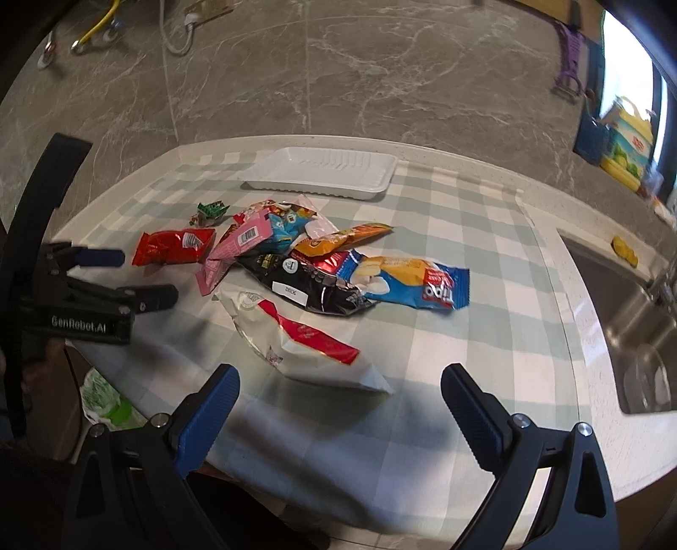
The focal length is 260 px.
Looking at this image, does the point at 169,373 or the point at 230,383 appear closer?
the point at 230,383

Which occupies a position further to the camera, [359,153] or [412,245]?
[359,153]

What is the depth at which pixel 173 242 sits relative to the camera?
277 millimetres

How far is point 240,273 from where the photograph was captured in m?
0.285

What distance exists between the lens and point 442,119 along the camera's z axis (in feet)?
1.351

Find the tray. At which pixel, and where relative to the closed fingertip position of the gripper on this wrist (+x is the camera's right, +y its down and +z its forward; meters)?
(322, 171), offset (-0.036, -0.286, 0.362)

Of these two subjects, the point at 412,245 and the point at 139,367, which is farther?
the point at 412,245

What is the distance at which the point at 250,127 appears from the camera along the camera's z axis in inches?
21.14

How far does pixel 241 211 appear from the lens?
0.367 m

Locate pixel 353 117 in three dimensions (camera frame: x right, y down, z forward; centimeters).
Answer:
(3.1, -37.9, 46.7)

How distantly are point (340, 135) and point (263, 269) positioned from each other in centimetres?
42.8

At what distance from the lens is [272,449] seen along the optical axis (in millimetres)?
159

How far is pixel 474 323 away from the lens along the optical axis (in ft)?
0.770

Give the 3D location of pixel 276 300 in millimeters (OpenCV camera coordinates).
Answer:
(-64, 8, 258)

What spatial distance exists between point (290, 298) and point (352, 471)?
164mm

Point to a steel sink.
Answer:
(634,330)

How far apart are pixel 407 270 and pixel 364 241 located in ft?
0.335

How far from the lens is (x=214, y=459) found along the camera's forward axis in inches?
5.87

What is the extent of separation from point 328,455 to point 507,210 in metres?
0.494
